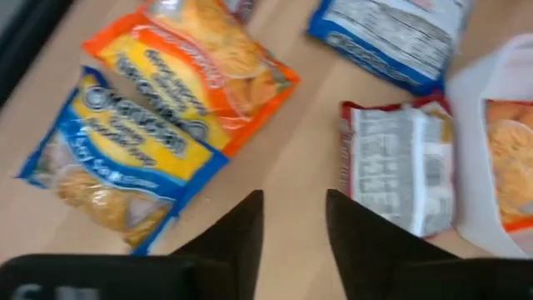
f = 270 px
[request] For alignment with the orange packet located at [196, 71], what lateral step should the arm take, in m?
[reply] Left 0.070 metres.
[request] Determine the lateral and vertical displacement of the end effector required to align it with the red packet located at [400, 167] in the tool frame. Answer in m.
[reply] Right 0.106 metres and down 0.038 metres.
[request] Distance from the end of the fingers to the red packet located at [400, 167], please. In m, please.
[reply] 0.168 metres.
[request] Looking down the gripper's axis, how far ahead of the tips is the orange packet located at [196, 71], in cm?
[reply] 13.2 centimetres.
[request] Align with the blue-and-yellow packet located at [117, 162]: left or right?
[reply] Left.
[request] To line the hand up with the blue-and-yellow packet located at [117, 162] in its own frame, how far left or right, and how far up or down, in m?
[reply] Left 0.132 metres and down 0.025 metres.
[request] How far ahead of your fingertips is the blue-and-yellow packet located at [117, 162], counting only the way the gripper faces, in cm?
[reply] 10.2 centimetres.
